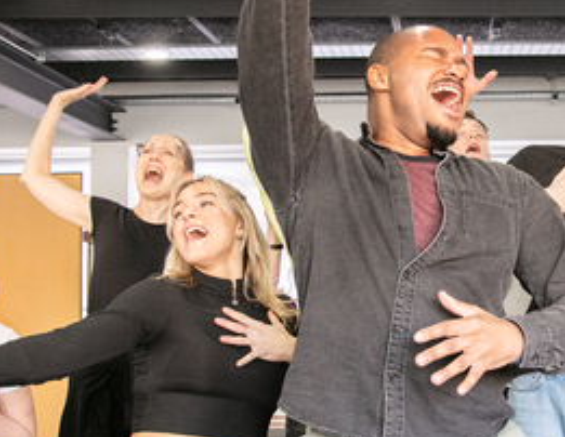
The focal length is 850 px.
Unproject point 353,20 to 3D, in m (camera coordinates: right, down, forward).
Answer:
(0.60, -1.66, 7.08)

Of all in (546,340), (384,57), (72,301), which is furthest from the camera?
(72,301)

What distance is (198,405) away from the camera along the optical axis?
1.92 m

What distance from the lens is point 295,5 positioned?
4.30ft

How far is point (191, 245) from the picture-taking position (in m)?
2.10

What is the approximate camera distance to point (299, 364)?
1405 mm

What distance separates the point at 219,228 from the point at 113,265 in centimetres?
82

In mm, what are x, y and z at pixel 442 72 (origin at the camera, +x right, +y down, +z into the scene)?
(282, -257, 1471)

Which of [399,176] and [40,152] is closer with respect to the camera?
[399,176]

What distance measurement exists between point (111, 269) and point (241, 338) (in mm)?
1015

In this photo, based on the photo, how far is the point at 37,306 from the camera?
242 inches

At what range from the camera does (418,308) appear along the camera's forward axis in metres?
1.37

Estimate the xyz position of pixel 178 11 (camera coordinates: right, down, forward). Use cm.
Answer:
(-76, -154, 646)

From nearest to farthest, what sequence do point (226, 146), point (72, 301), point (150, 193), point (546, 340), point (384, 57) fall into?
point (546, 340) → point (384, 57) → point (150, 193) → point (72, 301) → point (226, 146)

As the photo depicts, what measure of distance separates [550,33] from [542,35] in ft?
0.27

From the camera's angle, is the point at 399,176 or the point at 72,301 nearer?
the point at 399,176

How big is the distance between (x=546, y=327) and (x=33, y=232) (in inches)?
210

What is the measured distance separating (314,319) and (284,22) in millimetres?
478

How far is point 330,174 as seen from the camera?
1.44 m

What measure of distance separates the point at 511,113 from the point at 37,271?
5012 millimetres

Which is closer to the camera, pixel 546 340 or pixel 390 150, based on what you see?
pixel 546 340

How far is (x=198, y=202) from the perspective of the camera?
217 centimetres

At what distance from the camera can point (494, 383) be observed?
4.69 feet
